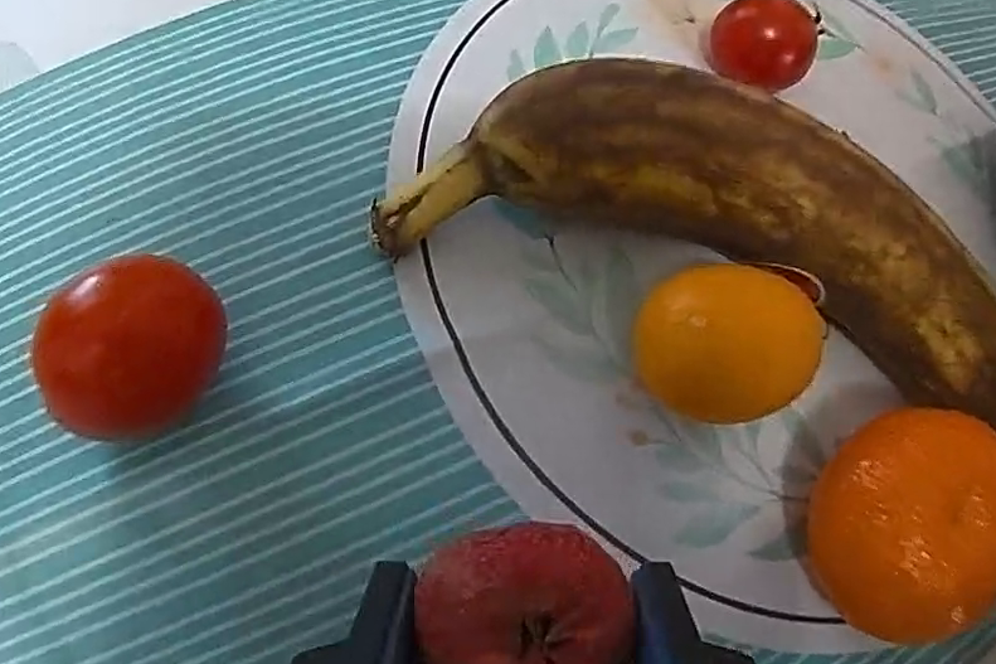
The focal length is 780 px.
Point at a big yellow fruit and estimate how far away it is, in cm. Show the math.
Position in the image: (728, 342)
Opposite edges: (729, 263), (729, 422)
Apparent size = 422 - 263 = 159 px
True size ≈ 3.0 cm
Depth = focal length × true size / apparent size = 780 × 3.0 / 159 = 14.7 cm
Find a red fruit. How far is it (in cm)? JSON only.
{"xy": [525, 615], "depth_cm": 10.4}
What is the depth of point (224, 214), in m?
0.154
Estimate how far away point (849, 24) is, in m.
0.207
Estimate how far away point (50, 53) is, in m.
0.160
